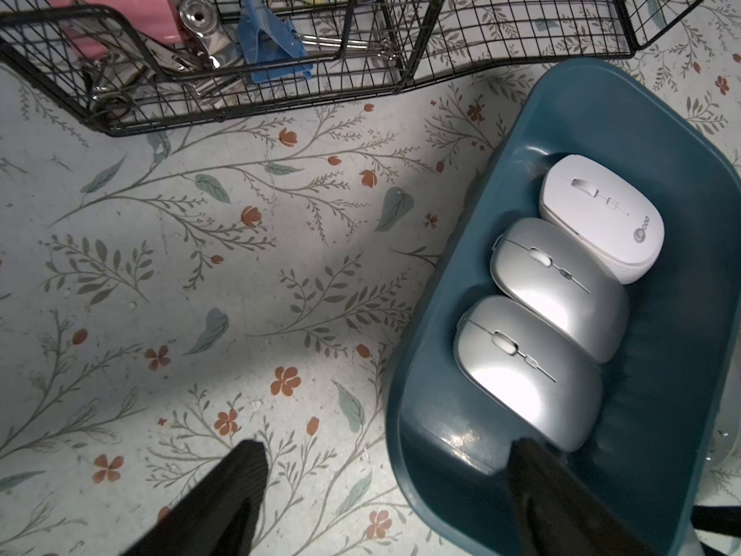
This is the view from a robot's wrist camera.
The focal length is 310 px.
Under 10 centimetres from my fingertips to the teal storage box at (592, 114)?
no

gripper has to go left to reach the white mouse?
no

Estimate how much forward motion is left before the fingertips draw level with the white mouse. Answer in a sentence.
The white mouse lies ahead of the gripper tips, along the gripper axis, by 14.6 centimetres.

